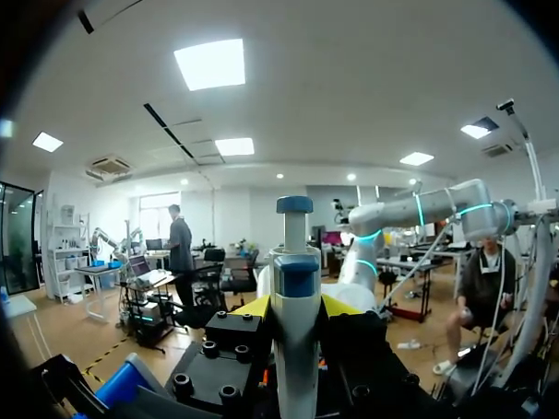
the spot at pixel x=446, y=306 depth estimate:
1.74 meters.
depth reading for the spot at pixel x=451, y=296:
1.95 meters.
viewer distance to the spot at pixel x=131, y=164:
2.98 meters.
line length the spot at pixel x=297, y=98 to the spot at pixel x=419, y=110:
1.60 meters.
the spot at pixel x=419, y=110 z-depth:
1.82 meters.
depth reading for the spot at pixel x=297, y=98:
1.95 meters.
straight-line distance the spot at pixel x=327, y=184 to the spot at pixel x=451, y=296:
4.35 meters.
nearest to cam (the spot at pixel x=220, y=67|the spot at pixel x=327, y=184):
The spot at pixel x=220, y=67.
